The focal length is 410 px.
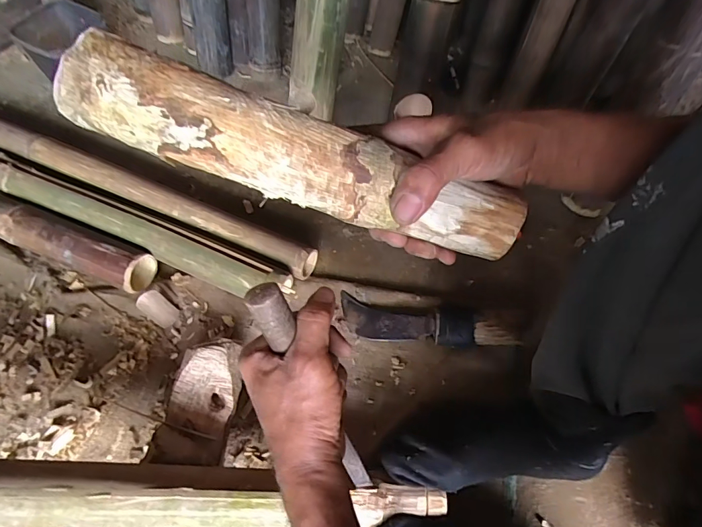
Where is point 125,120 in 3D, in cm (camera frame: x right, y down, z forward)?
(-13.7, -8.7, 25.3)

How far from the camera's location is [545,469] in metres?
0.424

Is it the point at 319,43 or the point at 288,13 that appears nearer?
the point at 319,43

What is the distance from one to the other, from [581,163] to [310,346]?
0.779 ft

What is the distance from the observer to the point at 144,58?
25.3 centimetres

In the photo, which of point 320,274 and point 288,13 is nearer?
point 320,274

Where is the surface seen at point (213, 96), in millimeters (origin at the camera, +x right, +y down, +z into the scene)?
(-85, -103, 256)

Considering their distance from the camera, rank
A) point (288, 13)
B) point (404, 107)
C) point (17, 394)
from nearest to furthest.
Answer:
point (17, 394) → point (404, 107) → point (288, 13)

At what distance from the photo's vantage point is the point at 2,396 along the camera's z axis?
1.613 ft

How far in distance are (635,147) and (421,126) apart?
15.7cm

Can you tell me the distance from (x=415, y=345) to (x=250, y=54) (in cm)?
57.2

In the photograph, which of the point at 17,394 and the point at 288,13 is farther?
the point at 288,13

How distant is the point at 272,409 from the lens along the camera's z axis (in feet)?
0.927

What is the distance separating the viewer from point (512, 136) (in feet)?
0.898

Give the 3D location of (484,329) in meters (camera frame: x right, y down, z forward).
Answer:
(0.168, 0.082, 0.520)

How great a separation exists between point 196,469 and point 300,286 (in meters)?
0.255

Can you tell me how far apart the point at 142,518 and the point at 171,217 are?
1.203 feet

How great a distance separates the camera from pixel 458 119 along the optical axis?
0.281 meters

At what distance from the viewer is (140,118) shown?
0.825 ft

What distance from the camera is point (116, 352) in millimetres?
520

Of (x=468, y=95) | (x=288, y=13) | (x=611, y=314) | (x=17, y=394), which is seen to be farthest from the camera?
(x=288, y=13)

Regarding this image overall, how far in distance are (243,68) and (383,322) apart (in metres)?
0.551

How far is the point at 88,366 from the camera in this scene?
1.664 feet
